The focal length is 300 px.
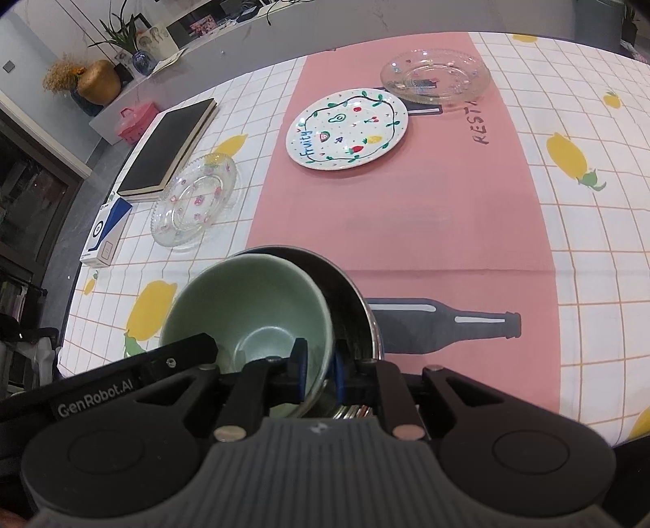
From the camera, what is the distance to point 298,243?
0.948 ft

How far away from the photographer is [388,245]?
255 mm

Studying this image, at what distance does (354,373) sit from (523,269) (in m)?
0.190

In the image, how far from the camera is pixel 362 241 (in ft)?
0.870

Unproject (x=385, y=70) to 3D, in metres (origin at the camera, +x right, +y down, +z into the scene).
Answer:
(0.087, -0.274, 0.338)

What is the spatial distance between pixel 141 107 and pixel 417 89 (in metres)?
1.909

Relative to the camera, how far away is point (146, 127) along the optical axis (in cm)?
150.9

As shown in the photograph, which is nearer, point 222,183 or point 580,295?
point 580,295

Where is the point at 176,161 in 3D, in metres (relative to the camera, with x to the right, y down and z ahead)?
(-0.227, -0.177, 0.417)

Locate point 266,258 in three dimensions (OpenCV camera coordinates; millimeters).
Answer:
(-27, -8, 148)

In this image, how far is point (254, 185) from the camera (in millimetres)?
347

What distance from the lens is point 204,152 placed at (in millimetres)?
425

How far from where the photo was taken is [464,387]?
0.075m

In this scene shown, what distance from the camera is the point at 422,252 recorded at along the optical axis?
242mm

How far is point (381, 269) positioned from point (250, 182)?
0.202 metres

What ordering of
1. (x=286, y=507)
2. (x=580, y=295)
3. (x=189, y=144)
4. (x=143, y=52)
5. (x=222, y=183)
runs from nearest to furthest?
(x=286, y=507) → (x=580, y=295) → (x=222, y=183) → (x=189, y=144) → (x=143, y=52)

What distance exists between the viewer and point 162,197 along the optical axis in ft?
1.304

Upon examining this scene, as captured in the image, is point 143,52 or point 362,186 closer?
point 362,186

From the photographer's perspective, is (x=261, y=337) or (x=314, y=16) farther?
(x=314, y=16)

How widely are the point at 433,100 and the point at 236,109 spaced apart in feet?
1.072

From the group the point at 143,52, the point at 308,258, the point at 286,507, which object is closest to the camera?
the point at 286,507

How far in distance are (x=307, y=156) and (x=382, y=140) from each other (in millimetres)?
85

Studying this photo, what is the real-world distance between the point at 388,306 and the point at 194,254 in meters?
0.232
